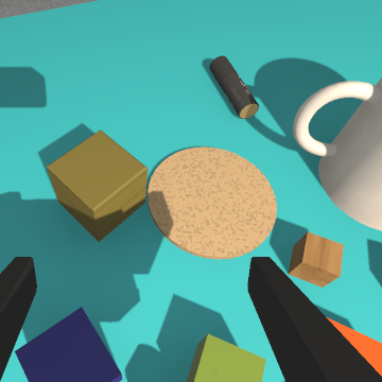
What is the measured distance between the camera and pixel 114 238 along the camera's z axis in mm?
229

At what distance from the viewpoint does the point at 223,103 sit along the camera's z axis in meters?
0.32

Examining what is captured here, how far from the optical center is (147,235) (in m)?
0.23

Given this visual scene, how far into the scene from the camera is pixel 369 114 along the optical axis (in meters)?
0.23

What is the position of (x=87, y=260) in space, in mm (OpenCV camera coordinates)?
(-69, 46, 217)

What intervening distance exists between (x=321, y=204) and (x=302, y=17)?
25.1 cm

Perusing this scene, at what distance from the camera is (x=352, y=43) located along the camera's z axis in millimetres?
394

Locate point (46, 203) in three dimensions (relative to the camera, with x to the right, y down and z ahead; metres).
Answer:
(-0.106, 0.009, 0.235)

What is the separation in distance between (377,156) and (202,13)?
26.4 cm

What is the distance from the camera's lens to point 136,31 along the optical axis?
1.185 ft

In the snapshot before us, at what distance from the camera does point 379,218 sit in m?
0.26

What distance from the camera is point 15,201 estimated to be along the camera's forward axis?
23.1cm
